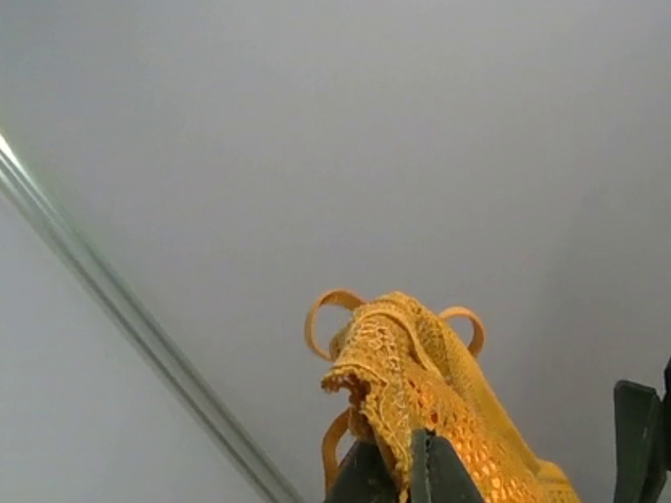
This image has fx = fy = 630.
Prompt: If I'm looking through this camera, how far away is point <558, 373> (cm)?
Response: 70.8 centimeters

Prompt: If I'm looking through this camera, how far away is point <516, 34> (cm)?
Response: 57.1 centimeters

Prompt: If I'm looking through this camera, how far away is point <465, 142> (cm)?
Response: 62.4 centimeters

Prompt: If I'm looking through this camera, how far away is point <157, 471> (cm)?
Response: 73.9 centimeters

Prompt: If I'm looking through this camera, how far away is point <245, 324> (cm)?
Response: 78.1 centimeters

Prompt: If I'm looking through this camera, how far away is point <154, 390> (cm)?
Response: 78.9 centimeters

